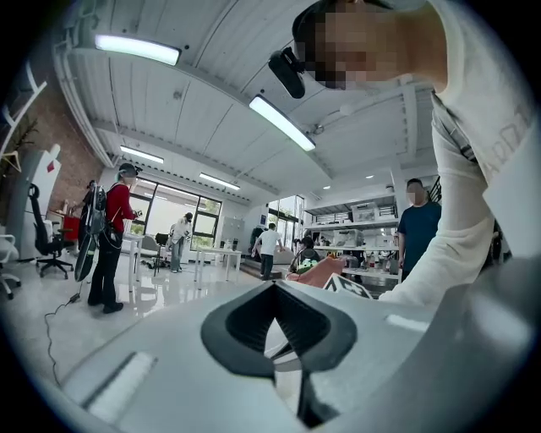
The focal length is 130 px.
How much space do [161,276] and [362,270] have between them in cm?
380.2

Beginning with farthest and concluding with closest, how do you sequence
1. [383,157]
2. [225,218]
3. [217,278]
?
[225,218], [217,278], [383,157]

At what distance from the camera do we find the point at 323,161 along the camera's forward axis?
264.4cm

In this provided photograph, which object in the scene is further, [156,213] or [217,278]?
[156,213]

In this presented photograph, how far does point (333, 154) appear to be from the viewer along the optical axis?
2371 mm

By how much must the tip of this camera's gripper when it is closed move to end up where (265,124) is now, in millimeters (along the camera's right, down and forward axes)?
(-120, -1639, 1783)

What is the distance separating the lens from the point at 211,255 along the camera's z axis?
4320mm

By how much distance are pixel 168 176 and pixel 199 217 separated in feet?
6.205

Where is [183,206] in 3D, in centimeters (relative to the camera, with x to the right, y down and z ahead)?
(-332.2, -39.8, 421.0)

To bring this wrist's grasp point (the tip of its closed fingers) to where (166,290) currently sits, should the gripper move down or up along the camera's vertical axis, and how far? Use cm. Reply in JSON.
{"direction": "down", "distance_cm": 112.7}

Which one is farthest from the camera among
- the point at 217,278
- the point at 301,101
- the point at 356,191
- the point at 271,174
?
the point at 356,191

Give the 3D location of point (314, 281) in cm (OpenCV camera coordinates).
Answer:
(50.8, 76.5, 139.0)

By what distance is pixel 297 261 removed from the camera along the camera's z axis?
168.5cm

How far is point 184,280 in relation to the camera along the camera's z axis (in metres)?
2.179

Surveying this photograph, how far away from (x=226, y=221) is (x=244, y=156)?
8.420ft

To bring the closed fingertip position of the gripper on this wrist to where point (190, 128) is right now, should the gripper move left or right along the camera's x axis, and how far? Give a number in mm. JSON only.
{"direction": "left", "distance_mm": 1591}

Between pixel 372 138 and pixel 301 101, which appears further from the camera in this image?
pixel 372 138

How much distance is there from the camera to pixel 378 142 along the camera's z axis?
5.777ft

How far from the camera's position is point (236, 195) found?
207.19 inches

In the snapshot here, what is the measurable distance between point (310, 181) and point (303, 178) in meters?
0.244

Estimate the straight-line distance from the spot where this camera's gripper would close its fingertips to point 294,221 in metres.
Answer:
6.429

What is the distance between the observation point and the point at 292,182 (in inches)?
147.59

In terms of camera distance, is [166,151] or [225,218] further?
[225,218]

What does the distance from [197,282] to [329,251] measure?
9.472ft

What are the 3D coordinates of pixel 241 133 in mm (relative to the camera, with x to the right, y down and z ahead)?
(-583, -1583, 2100)

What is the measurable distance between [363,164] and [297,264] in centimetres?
264.0

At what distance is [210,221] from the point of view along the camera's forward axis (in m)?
4.856
